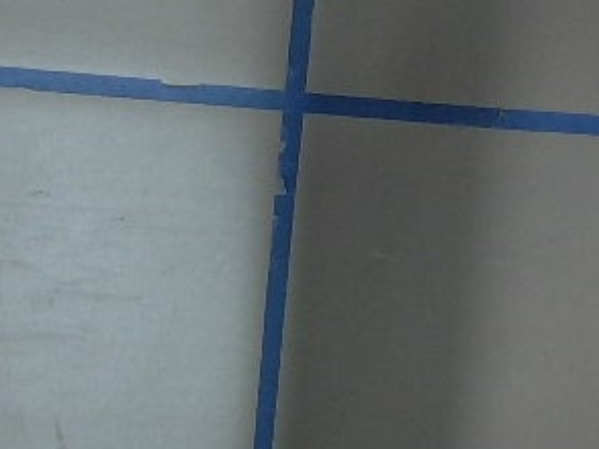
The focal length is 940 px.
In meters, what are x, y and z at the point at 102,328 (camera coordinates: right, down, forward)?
(-0.100, 0.052, 0.481)

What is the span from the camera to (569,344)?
1.613ft

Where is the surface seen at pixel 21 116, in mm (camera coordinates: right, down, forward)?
(-133, -52, 451)

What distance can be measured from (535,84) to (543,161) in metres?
0.04

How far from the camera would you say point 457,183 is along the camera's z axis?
466 millimetres

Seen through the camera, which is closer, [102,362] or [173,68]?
[173,68]

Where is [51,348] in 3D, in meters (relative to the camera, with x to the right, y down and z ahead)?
(-0.125, 0.063, 0.483)

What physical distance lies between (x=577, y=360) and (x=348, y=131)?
0.568 ft

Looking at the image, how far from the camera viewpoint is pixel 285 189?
1.525 feet

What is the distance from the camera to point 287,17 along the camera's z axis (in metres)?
0.44

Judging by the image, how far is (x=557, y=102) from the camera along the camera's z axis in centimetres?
45.7

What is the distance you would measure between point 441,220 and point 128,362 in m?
0.17

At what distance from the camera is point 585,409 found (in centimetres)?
50.1

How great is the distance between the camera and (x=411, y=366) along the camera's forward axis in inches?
19.36

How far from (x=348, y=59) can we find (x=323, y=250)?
9.6 centimetres

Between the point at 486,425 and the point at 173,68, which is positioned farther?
the point at 486,425

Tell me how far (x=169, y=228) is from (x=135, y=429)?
11.0 centimetres

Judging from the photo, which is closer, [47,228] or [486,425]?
[47,228]

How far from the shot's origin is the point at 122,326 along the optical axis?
481 millimetres

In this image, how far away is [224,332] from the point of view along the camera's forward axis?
0.48 metres

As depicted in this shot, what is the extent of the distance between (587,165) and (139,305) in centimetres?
23.6
